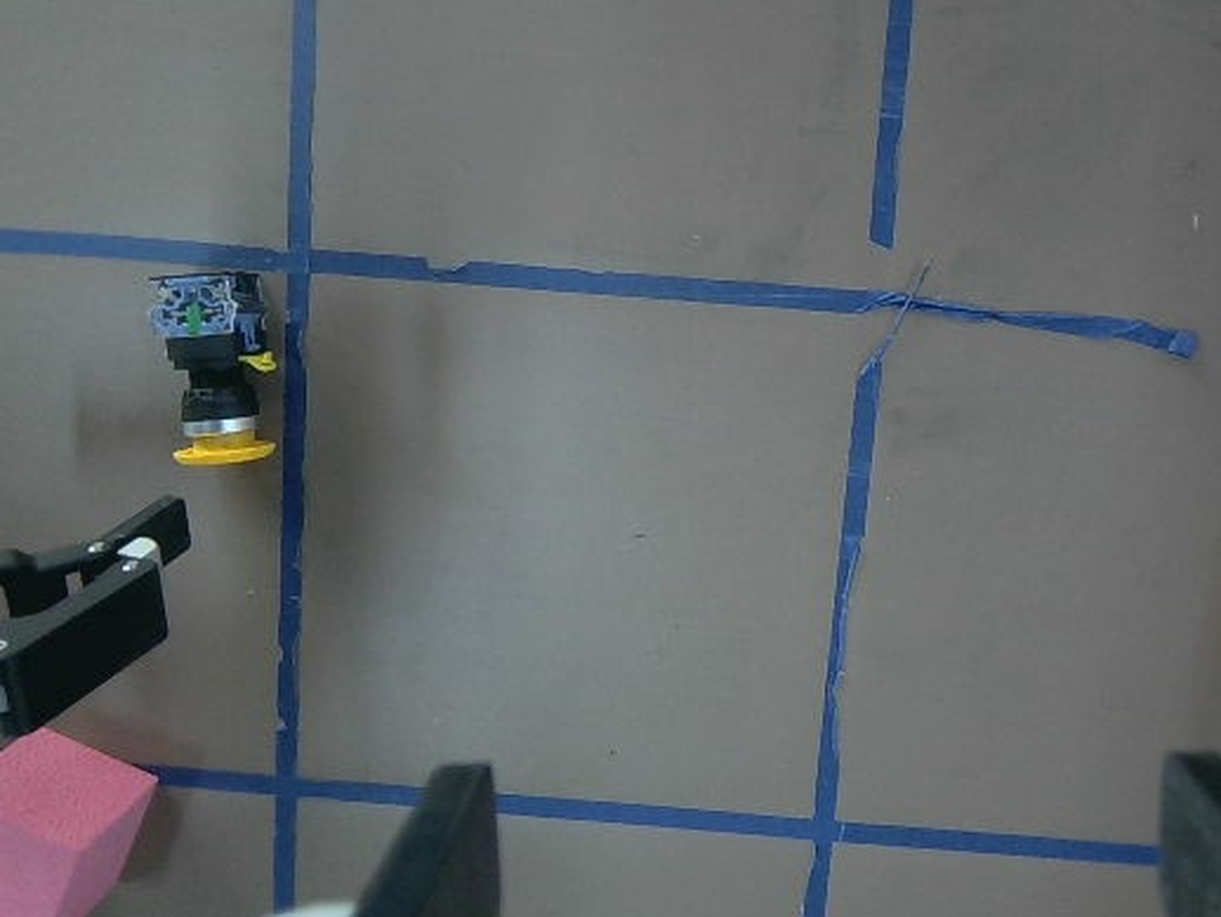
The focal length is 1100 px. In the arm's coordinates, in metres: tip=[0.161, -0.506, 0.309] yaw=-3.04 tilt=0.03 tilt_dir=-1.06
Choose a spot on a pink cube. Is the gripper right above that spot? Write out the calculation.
Pink cube: pixel (62, 809)
Where the gripper would land: (783, 469)
Offset right in the picture ≈ -0.302 m
Offset up in the picture ≈ -0.131 m
Picture right, in the arm's axes = (cos(yaw), sin(yaw)) = (cos(-3.04), sin(-3.04)) = (-0.995, -0.101)
Picture up, in the arm's axes = (-sin(yaw), cos(yaw)) = (0.101, -0.995)
Move = offset right * picture right + offset up * picture up = -0.302 * (-0.995, -0.101) + (-0.131) * (0.101, -0.995) = (0.287, 0.161) m
Target = tip + move = (0.161, -0.506) + (0.287, 0.161) = (0.448, -0.345) m
Length of the move = sqrt(0.287^2 + 0.161^2) = 0.329 m
Lined up (within 0.02 m)? 0.329 >= 0.02, so no
